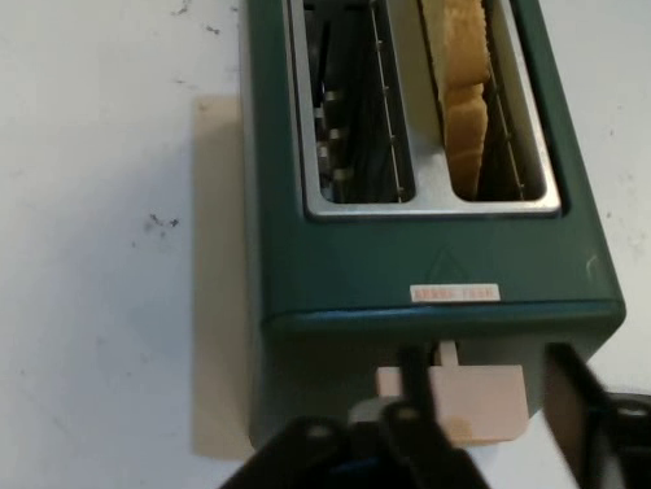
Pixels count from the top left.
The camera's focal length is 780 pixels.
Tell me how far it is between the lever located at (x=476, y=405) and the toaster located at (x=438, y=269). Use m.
0.046
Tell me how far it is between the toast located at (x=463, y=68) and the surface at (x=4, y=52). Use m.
0.345
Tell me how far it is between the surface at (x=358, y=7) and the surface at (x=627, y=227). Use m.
0.223
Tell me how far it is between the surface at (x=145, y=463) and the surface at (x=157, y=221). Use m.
0.137
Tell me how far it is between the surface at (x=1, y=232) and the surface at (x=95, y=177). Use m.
0.059
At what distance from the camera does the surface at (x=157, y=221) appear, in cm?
45.0
